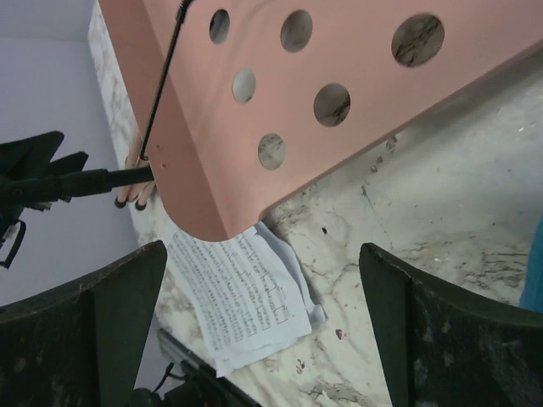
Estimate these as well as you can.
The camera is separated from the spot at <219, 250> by 0.398 metres.
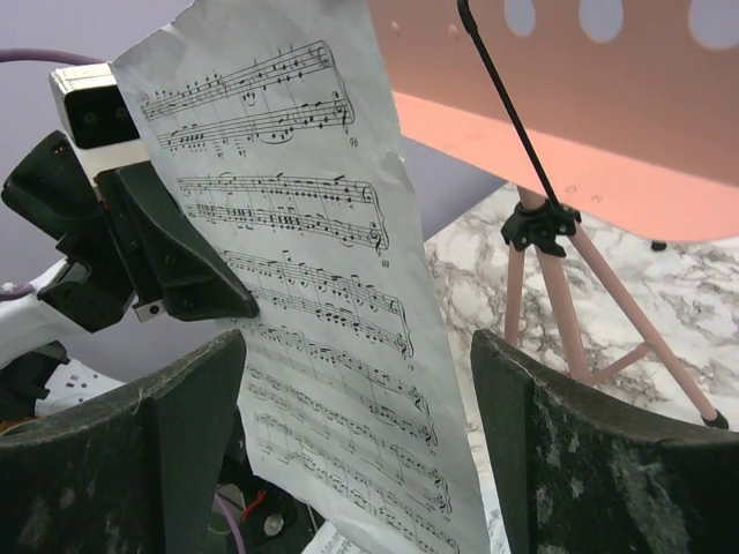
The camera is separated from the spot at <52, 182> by 0.310 metres.
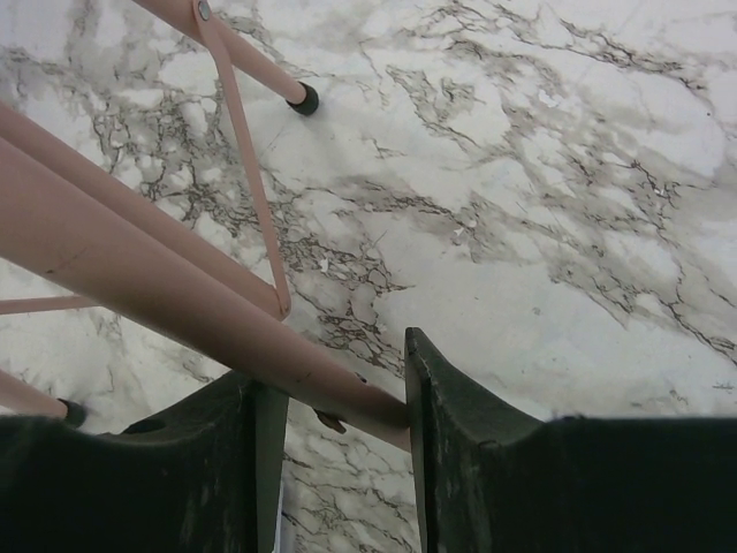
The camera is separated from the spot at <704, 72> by 0.279 metres.
